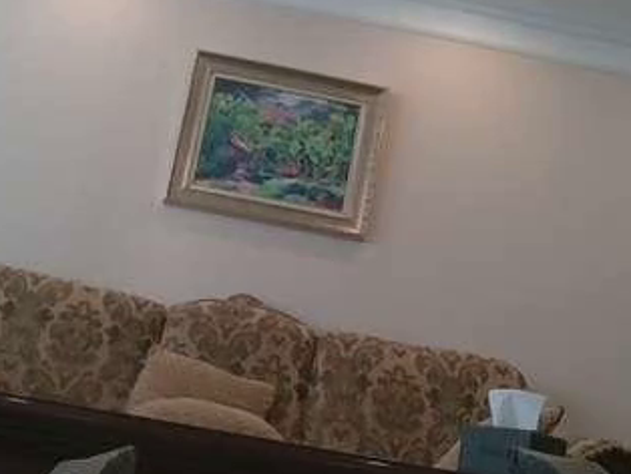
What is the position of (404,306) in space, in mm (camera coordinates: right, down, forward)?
(345, 274, 3075)

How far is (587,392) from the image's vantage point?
10.061 feet

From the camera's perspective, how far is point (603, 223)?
3269 mm

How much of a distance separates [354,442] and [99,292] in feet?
3.310

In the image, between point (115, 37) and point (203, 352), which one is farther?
point (115, 37)

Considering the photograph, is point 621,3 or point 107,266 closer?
point 107,266

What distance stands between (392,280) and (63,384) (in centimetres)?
130.8

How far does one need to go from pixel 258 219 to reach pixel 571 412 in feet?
4.619

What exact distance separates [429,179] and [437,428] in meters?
1.069

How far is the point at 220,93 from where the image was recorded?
3203 millimetres

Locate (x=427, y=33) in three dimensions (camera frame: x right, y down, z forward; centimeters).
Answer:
(46.9, -86.1, 340.6)

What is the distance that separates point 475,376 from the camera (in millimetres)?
2727

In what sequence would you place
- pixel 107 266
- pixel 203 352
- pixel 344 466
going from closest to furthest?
pixel 344 466, pixel 203 352, pixel 107 266

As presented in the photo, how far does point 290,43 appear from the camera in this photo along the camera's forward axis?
3316mm

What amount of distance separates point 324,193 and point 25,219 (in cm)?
116.6

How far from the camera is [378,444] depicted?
252.8 cm

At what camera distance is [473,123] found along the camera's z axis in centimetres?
332.0

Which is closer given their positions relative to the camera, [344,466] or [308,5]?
[344,466]

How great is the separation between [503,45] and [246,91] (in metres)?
1.126

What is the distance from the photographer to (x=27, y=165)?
3037 mm

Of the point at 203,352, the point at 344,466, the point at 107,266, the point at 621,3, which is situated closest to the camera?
the point at 344,466

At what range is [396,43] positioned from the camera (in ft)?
11.077

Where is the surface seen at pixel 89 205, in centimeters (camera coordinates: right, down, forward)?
(-87.7, -11.8, 302.5)
